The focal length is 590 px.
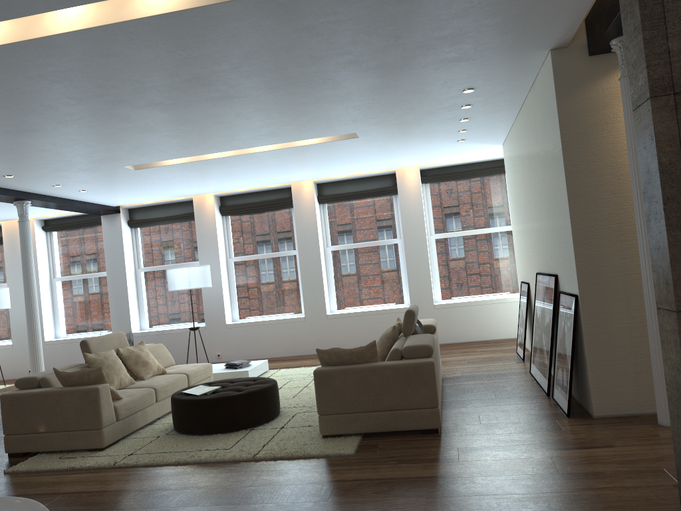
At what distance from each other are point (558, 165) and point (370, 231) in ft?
18.5

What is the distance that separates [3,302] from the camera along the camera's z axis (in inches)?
404

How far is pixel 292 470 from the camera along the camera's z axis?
4.21 metres

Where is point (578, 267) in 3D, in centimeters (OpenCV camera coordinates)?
(192, 10, 475)

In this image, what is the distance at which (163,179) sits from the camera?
28.2 feet

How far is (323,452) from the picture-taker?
4.48 m

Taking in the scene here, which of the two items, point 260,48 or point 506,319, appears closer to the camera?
point 260,48

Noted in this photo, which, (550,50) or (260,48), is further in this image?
(550,50)

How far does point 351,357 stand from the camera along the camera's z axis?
4.93 meters

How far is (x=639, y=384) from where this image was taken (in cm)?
466

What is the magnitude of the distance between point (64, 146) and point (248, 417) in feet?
11.3

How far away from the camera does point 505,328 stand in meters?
9.68

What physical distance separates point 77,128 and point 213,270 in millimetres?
5185

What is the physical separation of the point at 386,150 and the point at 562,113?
11.9 feet

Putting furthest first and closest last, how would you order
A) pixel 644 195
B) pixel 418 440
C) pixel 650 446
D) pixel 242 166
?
1. pixel 242 166
2. pixel 418 440
3. pixel 650 446
4. pixel 644 195

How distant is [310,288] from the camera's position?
1025 centimetres

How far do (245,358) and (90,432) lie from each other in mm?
5246

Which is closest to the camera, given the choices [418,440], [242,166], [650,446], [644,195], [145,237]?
[644,195]

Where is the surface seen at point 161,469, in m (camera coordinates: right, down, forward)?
(-1.38, 1.66, 4.57)

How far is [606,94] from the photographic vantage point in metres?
4.73

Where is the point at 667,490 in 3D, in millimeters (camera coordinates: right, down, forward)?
(1781, 1281, 3214)

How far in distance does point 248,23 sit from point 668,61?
240 cm

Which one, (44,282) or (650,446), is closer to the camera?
(650,446)
